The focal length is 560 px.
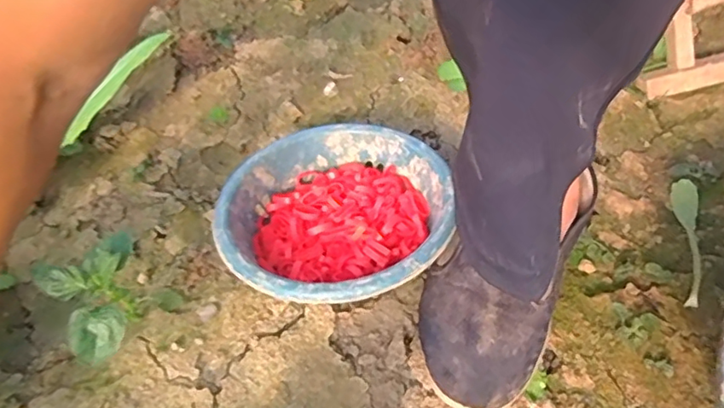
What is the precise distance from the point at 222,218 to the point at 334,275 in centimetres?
10.3

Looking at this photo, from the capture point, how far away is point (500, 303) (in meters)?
0.41

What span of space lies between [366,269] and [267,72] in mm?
300

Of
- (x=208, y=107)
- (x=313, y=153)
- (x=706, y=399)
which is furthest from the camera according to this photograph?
(x=208, y=107)

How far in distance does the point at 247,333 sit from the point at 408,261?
148mm

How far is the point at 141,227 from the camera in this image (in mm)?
541

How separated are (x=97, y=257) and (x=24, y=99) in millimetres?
199

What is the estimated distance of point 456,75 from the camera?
62.3cm

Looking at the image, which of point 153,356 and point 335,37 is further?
point 335,37

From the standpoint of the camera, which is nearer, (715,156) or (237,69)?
(715,156)

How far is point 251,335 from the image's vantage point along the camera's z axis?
46.1 cm

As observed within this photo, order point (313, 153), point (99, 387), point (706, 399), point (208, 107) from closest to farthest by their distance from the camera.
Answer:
1. point (706, 399)
2. point (99, 387)
3. point (313, 153)
4. point (208, 107)

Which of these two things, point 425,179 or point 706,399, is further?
point 425,179

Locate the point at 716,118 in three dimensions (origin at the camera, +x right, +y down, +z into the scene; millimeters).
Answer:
(374, -90, 578)

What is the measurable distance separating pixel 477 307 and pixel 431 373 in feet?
0.19

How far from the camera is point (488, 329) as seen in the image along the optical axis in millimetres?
404

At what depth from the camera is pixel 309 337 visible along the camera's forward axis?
1.502ft

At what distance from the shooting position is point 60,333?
0.50 m

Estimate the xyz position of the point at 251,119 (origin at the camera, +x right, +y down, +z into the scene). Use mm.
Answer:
(-119, -91, 616)

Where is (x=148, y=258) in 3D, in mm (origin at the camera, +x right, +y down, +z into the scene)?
(-195, 50, 526)

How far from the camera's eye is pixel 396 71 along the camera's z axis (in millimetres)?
645

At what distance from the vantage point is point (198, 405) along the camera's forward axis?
43.1 centimetres

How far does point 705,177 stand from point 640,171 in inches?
2.38
